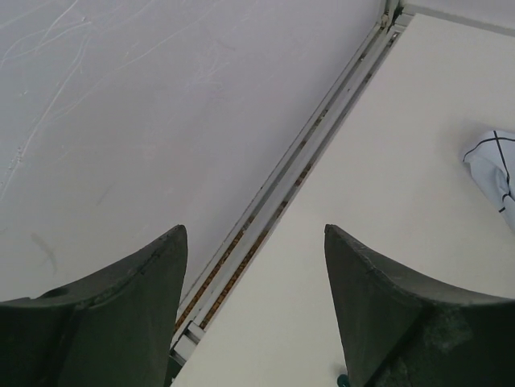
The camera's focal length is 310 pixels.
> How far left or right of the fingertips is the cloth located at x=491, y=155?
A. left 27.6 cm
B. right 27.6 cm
B. right 27.6 cm
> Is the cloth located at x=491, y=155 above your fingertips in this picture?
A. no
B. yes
B. yes
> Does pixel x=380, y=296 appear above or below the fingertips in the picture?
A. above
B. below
B. below
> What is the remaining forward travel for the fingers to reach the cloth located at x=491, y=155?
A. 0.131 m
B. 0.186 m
B. 0.186 m
